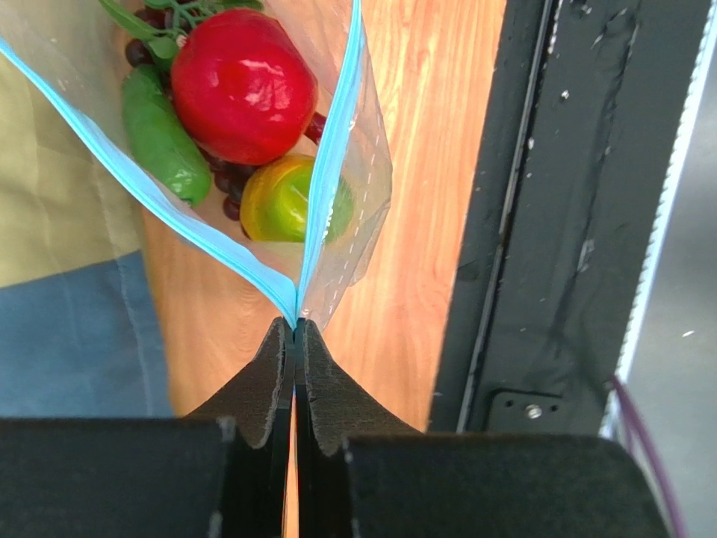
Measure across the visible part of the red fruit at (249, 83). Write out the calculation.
Real span ≈ 7.0 cm
Endpoints: (186, 127), (297, 50)
Apparent span = √((297 − 186)² + (127 − 50)²) = 135 px
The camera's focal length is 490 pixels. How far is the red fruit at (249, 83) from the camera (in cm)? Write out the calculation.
Depth = focal length × real span ÷ apparent span = 490 × 7.0 ÷ 135 = 25.4 cm
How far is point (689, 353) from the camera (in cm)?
41.7
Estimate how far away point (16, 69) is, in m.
0.266
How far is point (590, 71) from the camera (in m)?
0.373
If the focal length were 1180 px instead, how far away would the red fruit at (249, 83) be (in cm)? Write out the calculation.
Depth = focal length × real span ÷ apparent span = 1180 × 7.0 ÷ 135 = 61.2 cm
